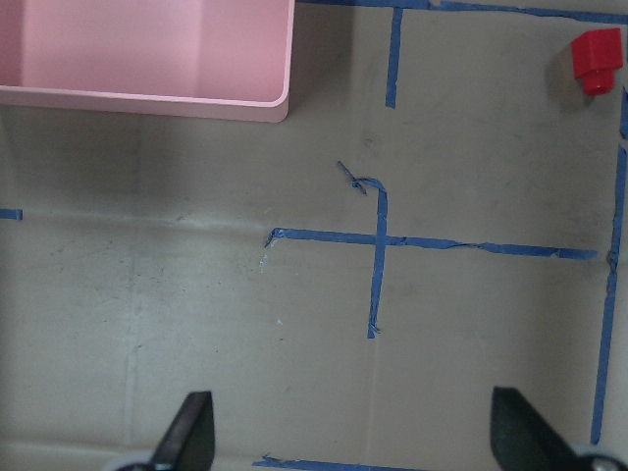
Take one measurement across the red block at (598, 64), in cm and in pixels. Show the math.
True size ≈ 6.0 cm
Edges: (595, 30), (601, 94)
Size in the image = sqrt((601 - 595)^2 + (94 - 30)^2) = 64 px
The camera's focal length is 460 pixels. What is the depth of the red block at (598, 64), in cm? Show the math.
Depth = focal length * true size / size in the image = 460 * 6.0 / 64 = 43.1 cm
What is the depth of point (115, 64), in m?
0.467
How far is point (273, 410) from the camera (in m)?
0.478
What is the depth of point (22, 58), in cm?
46.8
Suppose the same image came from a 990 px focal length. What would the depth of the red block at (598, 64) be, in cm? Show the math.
Depth = focal length * true size / size in the image = 990 * 6.0 / 64 = 92.8 cm
